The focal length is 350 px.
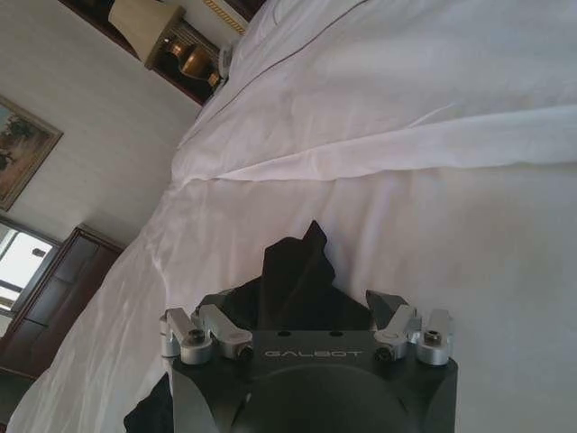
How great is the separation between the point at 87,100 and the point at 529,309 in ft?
11.998

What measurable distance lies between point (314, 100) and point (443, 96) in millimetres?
161

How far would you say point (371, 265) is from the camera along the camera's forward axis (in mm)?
248

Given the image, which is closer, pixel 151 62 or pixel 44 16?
pixel 151 62

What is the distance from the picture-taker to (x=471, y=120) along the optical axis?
0.652ft

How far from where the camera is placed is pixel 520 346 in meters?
0.150

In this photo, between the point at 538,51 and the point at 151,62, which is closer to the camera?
the point at 538,51

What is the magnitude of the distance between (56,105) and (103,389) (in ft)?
10.480

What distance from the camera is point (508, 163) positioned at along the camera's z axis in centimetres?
18.7

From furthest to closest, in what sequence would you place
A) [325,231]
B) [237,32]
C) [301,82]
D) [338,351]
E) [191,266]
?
[237,32] → [191,266] → [301,82] → [325,231] → [338,351]

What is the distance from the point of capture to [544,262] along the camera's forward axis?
156mm

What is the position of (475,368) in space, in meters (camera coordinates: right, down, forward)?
(0.088, 0.069, 0.162)

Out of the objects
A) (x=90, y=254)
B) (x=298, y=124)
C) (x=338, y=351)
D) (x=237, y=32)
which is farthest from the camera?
(x=90, y=254)

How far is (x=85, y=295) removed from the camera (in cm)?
275.0

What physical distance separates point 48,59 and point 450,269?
3.736 meters

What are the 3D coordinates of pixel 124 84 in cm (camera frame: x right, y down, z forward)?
(-147.2, -124.2, 322.9)

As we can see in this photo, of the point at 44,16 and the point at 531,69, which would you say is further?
the point at 44,16

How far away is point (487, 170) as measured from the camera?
0.199m

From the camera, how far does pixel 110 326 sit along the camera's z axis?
0.829m

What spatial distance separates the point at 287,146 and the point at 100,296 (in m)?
1.180

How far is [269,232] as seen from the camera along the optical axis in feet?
1.271

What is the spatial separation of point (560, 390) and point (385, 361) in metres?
0.074

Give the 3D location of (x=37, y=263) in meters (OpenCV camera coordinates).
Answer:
(-2.103, 0.381, 2.974)
